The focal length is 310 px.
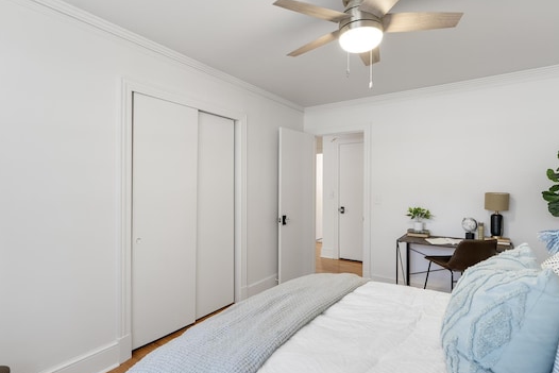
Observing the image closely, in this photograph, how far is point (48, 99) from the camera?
189 cm

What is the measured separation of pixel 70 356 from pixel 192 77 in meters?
2.32

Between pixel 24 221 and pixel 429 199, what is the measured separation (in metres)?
3.72

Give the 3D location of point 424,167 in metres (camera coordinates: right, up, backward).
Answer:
(1.73, 0.23, -3.62)

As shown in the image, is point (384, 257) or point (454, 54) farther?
point (384, 257)

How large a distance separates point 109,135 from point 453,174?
3.44 metres

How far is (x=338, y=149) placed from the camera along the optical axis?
5.34 m

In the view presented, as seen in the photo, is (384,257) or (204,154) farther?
(384,257)

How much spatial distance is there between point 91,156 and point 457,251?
3.11 metres

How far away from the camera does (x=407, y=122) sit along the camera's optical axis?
3.72 m

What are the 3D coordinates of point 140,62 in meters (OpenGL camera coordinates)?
(-1.08, 0.97, -2.37)

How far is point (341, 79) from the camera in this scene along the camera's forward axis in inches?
127

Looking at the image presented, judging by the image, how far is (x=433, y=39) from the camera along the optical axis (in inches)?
91.9

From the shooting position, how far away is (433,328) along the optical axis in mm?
1383

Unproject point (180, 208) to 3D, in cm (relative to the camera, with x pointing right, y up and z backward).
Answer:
(-88, -20, -271)

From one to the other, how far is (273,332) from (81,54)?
211 cm

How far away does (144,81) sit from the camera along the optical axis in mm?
2395

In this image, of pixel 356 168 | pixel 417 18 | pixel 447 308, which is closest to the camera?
pixel 447 308

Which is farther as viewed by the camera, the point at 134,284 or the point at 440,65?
the point at 440,65

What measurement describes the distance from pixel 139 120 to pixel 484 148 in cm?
343

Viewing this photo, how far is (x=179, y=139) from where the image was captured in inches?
106

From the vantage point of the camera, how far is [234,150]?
3.37m

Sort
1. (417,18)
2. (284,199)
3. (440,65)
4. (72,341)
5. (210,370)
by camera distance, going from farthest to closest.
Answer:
1. (284,199)
2. (440,65)
3. (72,341)
4. (417,18)
5. (210,370)
